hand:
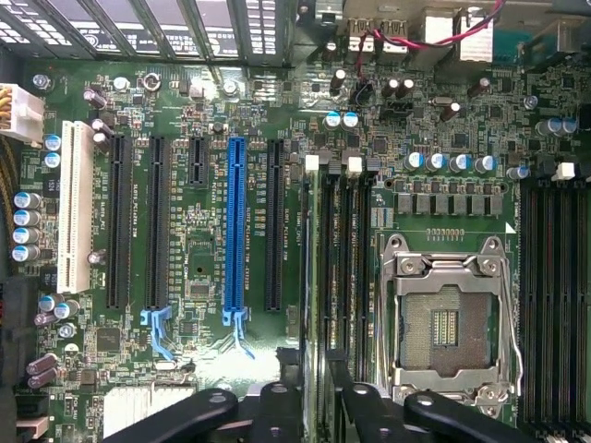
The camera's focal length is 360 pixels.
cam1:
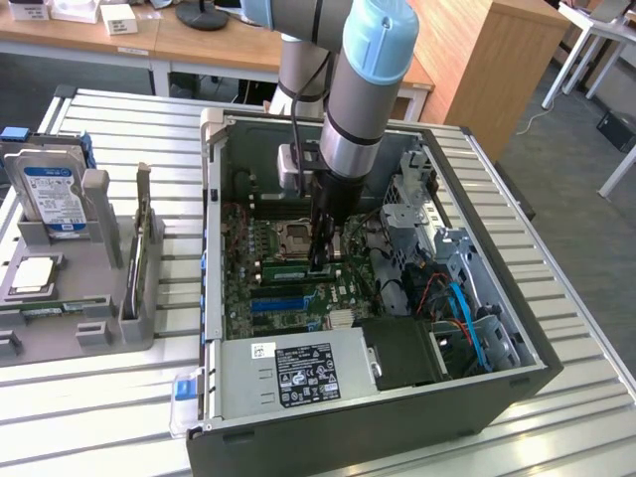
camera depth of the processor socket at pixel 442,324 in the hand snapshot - 7.9 inches.
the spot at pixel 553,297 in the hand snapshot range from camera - 8.0 inches.
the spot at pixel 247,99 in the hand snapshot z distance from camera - 7.8 inches.
